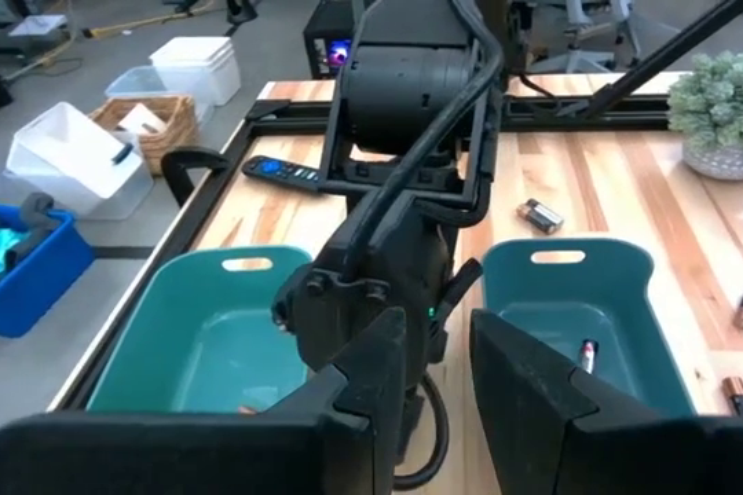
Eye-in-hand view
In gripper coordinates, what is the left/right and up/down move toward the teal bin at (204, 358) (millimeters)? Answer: The gripper should go 197 millimeters to the left and 184 millimeters down.
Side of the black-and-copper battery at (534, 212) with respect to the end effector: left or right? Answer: That's right.
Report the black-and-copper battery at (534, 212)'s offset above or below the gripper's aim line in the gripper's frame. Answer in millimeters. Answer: Shift 79 millimeters down.
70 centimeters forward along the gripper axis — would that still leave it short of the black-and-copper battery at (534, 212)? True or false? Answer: false
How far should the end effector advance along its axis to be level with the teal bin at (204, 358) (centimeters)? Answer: The teal bin at (204, 358) is 27 centimeters ahead.
